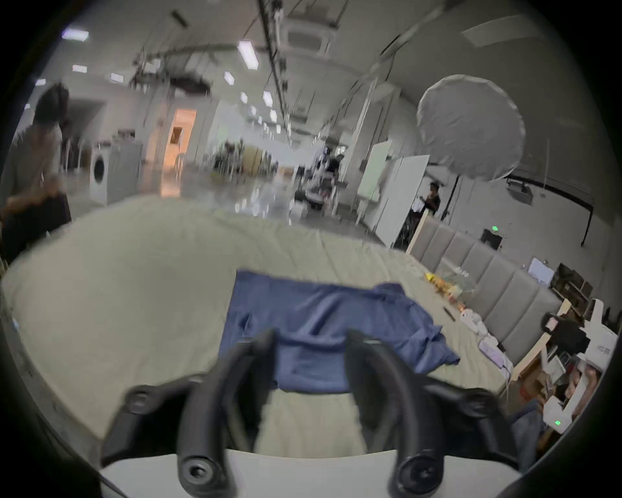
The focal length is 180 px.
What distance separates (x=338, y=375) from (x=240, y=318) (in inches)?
8.86

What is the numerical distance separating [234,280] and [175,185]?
3.301 metres

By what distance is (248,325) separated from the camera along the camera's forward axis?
1.103 ft

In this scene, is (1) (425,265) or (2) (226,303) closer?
(2) (226,303)

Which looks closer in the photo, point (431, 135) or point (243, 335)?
point (243, 335)

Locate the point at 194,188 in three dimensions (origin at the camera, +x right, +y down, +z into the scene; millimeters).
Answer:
(-2084, -1097, 2770)

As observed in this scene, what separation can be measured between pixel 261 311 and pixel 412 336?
0.436 metres

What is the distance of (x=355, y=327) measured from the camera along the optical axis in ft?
1.434

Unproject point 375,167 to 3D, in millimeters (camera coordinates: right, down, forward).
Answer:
(1590, -2046, 4126)

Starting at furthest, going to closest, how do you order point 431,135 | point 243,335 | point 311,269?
point 431,135, point 311,269, point 243,335

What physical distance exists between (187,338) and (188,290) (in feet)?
0.424

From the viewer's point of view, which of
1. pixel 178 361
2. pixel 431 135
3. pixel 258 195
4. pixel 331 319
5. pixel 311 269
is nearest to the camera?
pixel 178 361

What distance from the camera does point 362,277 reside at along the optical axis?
0.704 meters

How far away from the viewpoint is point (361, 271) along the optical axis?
2.459ft

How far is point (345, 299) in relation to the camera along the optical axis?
0.532 meters

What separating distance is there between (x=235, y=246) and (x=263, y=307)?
281 millimetres

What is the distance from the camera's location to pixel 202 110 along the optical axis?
4.698 metres

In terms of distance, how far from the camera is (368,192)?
13.512 ft

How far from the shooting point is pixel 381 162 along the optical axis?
12.709 feet

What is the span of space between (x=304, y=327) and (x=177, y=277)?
12.91 inches

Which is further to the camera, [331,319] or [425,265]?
[425,265]

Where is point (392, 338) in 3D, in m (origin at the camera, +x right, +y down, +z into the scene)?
(0.221, 0.240, 0.433)

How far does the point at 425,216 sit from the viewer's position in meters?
1.245
